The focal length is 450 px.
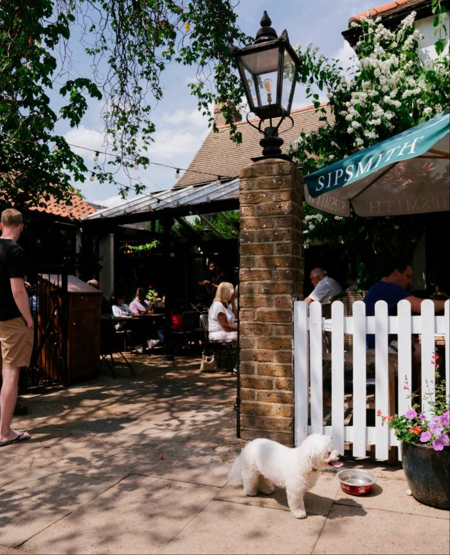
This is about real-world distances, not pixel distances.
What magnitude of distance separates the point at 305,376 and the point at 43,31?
558 cm

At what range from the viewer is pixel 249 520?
2500mm

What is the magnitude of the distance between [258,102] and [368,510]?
3.08 meters

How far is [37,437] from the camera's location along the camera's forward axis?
404 centimetres

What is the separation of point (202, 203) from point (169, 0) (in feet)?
11.0

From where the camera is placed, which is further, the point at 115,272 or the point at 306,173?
the point at 115,272

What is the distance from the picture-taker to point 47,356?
6.18 metres

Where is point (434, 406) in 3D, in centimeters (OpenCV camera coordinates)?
(134, 82, 284)

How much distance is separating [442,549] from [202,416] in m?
2.78

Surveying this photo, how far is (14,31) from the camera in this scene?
603cm

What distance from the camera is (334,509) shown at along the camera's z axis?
8.56 feet

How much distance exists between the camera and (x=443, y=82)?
6.04m

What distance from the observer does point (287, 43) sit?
3521mm

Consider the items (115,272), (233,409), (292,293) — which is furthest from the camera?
(115,272)

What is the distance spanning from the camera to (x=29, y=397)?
551cm

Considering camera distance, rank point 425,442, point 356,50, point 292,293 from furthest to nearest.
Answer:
point 356,50
point 292,293
point 425,442

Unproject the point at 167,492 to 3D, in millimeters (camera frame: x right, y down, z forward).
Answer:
(-371, 1387, 2875)

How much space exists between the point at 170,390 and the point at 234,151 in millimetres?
11187

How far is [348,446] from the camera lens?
3363mm

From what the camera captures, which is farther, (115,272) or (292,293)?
(115,272)

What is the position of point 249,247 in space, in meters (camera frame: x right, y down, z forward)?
(0.19, -0.24, 3.51)

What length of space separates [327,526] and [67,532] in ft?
4.67
